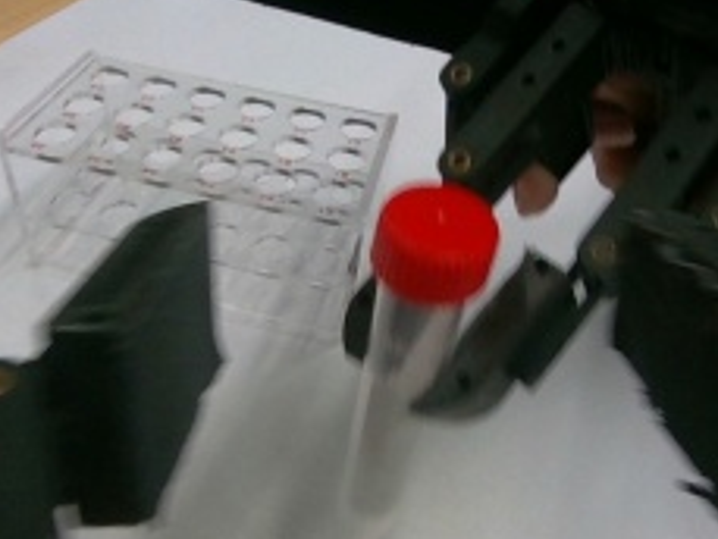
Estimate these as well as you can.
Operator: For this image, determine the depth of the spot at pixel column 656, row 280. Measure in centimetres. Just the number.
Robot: 8.6
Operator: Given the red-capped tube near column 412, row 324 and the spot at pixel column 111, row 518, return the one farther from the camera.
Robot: red-capped tube near column 412, row 324
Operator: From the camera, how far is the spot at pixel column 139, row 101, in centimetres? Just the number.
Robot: 30.2
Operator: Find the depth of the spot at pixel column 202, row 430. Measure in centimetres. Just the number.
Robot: 27.0
